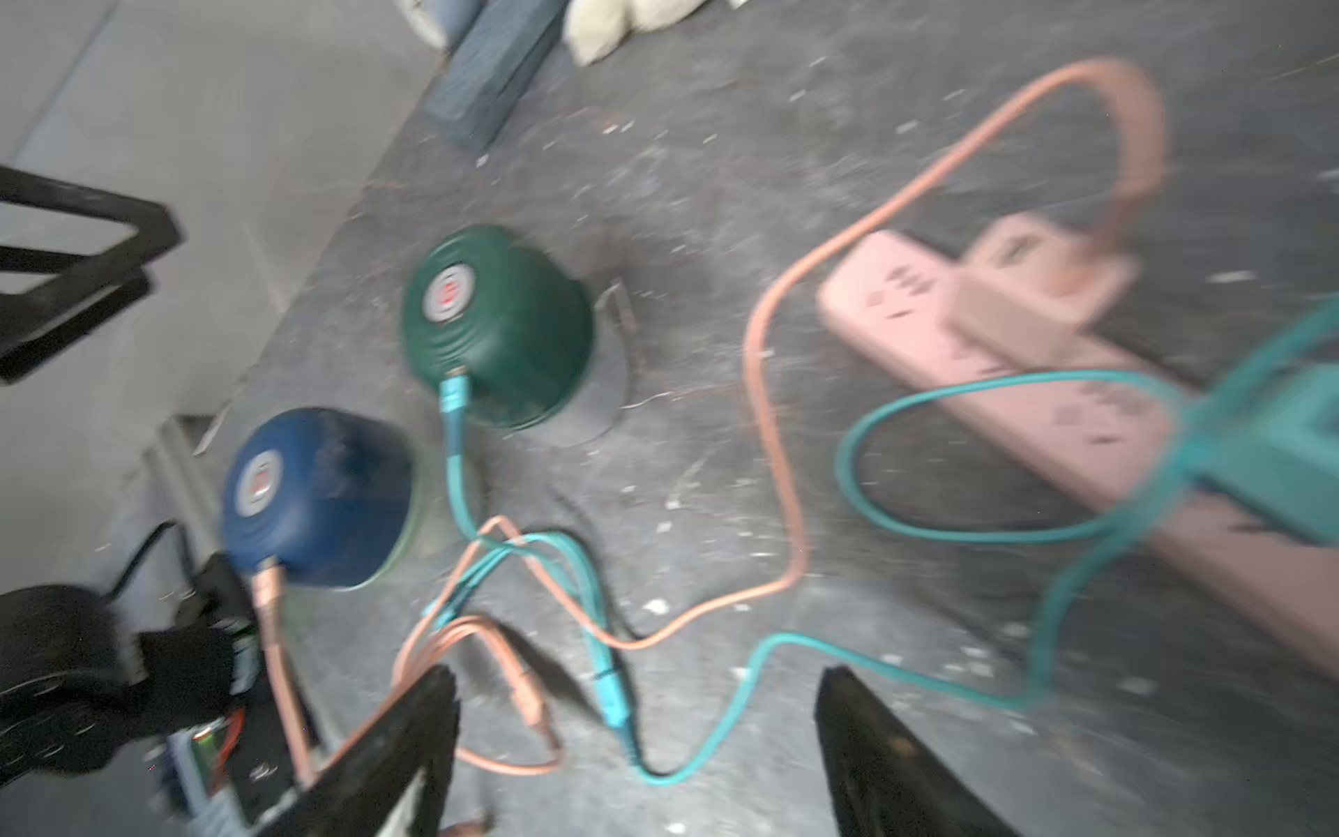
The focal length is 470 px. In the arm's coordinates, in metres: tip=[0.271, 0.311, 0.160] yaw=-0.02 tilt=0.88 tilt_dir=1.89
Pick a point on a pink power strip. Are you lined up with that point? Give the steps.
Pink power strip: at (1090, 431)
Going straight down, the gripper lands at: (764, 641)
Offset right in the image ≈ 0.131 m
Offset up in the image ≈ 0.073 m
Image right, in the arm's axes = (cos(yaw), sin(yaw)) = (cos(-0.02), sin(-0.02)) = (1.000, -0.020)
Image up, in the arm's axes = (-sin(yaw), cos(yaw)) = (0.020, 1.000)
Move = offset right × image right + offset up × image up = 0.131 × (1.000, -0.020) + 0.073 × (0.020, 1.000) = (0.132, 0.070) m
Goal = tip + move = (0.271, 0.311) + (0.132, 0.070) = (0.403, 0.381) m
Length of the move = √(0.132² + 0.070²) = 0.149 m
Lined up (within 0.02 m)? 0.149 ≥ 0.02, so no
